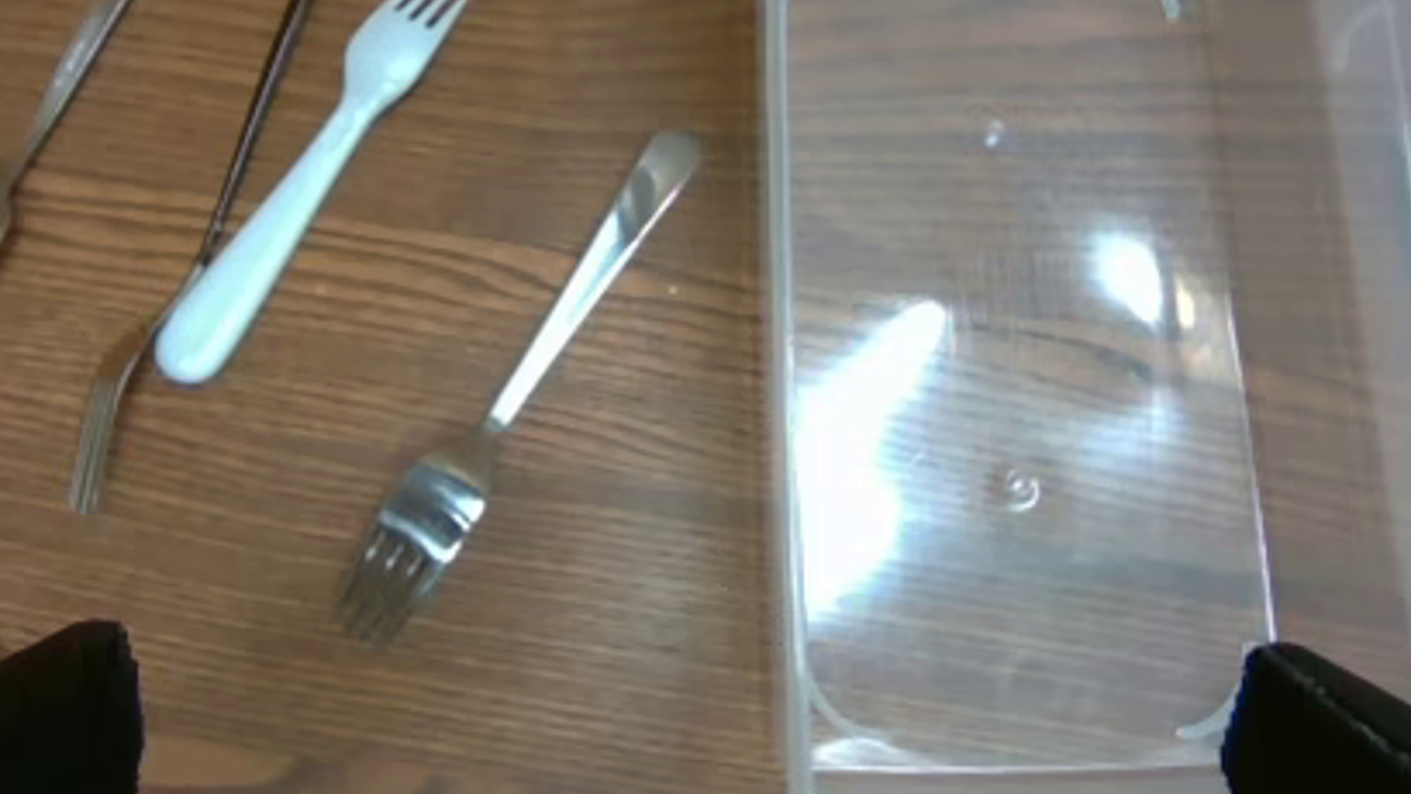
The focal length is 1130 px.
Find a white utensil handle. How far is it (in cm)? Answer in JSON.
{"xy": [215, 312], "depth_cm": 34.5}
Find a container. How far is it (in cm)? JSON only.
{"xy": [1150, 395], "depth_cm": 36.9}
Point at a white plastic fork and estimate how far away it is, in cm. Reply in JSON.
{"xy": [405, 25], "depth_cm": 37.4}
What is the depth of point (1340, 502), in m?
0.36
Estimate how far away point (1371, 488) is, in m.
0.37
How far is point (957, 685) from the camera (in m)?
0.34
